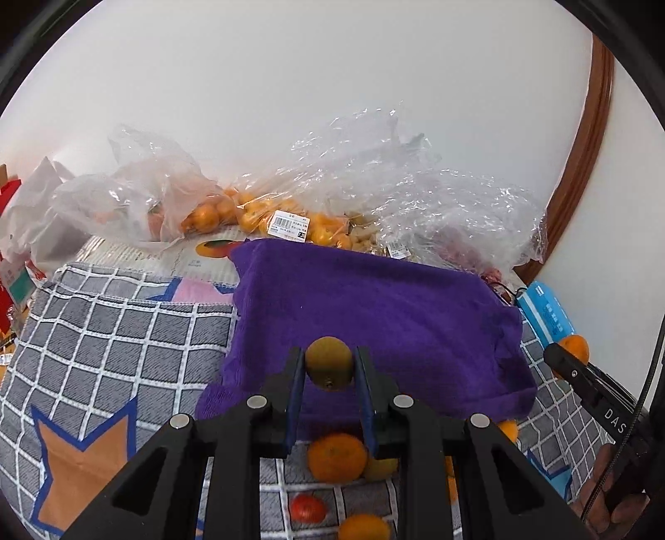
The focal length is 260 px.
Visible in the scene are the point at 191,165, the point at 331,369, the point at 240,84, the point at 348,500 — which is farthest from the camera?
the point at 240,84

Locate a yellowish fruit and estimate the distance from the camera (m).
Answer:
(380, 467), 0.148 m

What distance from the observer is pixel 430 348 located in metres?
0.27

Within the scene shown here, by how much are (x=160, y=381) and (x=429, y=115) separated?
50.9cm

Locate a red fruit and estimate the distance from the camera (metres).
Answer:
(306, 507), 0.119 metres

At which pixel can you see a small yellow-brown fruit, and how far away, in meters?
[328,362], 0.111 meters

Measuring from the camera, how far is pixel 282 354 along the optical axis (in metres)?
0.22

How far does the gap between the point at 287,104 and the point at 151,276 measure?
30.6cm

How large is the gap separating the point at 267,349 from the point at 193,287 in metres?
0.11

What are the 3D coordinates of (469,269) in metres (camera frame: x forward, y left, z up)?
(0.373, -0.232, 0.032)

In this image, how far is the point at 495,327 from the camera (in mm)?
290

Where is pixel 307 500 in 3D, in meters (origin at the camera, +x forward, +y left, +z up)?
(0.124, 0.013, -0.138)

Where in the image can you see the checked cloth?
[104,332]

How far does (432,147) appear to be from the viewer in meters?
0.37

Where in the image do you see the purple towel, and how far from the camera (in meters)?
(374, 308), 0.294 meters

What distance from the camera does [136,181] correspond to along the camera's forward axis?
17.9cm

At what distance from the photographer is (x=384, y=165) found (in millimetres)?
346

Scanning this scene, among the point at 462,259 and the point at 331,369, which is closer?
the point at 331,369

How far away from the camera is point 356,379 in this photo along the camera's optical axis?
0.11 m

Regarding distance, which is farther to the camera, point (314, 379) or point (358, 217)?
point (358, 217)

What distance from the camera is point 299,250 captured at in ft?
0.95

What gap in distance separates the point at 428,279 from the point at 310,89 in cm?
33.2
